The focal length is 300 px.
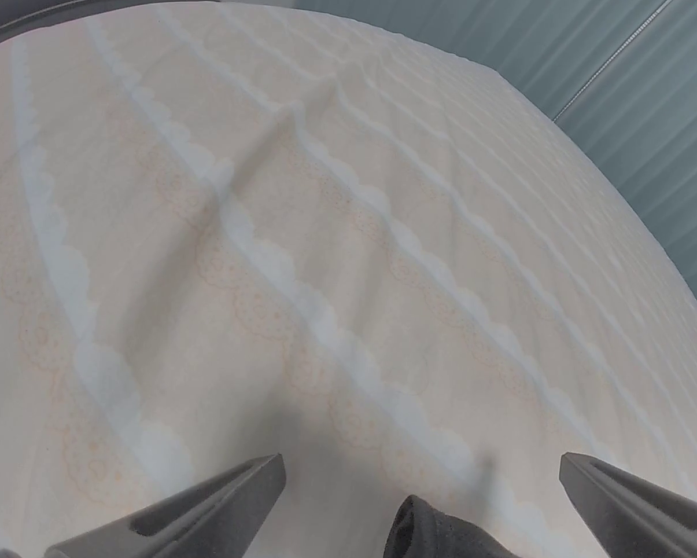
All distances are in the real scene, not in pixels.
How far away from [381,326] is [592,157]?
1474 mm

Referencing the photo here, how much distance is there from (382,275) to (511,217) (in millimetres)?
167

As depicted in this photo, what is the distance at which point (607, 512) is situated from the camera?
0.043 meters

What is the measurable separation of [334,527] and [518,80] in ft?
5.255

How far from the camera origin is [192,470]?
8.0cm

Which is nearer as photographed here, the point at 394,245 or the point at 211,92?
the point at 394,245

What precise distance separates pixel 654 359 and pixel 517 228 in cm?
24.3

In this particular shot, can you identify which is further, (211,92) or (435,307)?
(211,92)

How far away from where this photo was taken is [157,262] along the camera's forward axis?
0.113 m

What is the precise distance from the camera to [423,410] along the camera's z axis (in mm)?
117

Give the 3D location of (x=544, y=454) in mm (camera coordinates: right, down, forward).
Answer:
(100, 92, 119)

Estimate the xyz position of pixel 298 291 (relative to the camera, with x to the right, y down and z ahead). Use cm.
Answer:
(-2.2, 0.5, 13.0)

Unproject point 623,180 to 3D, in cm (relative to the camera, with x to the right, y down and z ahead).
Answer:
(117.3, -48.8, 95.2)

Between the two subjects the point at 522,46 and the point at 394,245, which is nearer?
the point at 394,245

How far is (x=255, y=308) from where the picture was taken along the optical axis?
0.119 metres

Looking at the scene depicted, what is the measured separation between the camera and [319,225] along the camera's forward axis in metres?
0.155

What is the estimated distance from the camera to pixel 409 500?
0.303ft

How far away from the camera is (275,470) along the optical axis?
0.082 meters

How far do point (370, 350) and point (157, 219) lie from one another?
108 mm

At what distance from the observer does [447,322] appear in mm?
149

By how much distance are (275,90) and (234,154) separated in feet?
0.339

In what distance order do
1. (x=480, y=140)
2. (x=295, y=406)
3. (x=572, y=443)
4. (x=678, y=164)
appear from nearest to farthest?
(x=295, y=406)
(x=572, y=443)
(x=480, y=140)
(x=678, y=164)

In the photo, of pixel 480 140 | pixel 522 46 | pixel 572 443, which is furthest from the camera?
pixel 522 46
